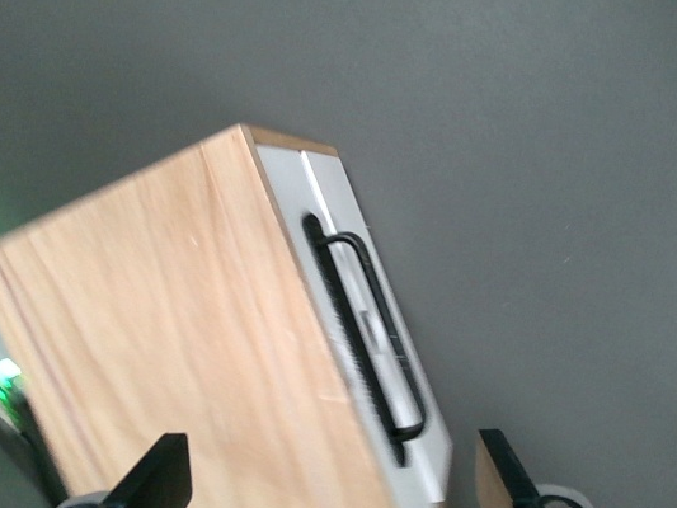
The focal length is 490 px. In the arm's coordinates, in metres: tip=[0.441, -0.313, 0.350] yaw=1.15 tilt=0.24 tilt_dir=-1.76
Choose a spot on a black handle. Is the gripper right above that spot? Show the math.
Black handle: at (396, 433)
Spot straight below the gripper: (436, 287)
Error right in the picture ~ -0.014 m
Error up in the picture ~ -0.088 m
Picture right, in the arm's axes = (cos(yaw), sin(yaw)) = (cos(1.15), sin(1.15)) = (0.408, 0.913)
Picture up, in the arm's axes = (-sin(yaw), cos(yaw)) = (-0.913, 0.408)
Move = error right * picture right + error up * picture up = -0.014 * (0.408, 0.913) + (-0.088) * (-0.913, 0.408) = (0.075, -0.049) m
Goal = tip + move = (0.441, -0.313) + (0.075, -0.049) = (0.516, -0.362) m
Distance to move = sqrt(0.075**2 + (-0.049)**2) = 0.090 m
Lined up (within 0.02 m)? 0.090 >= 0.02, so no
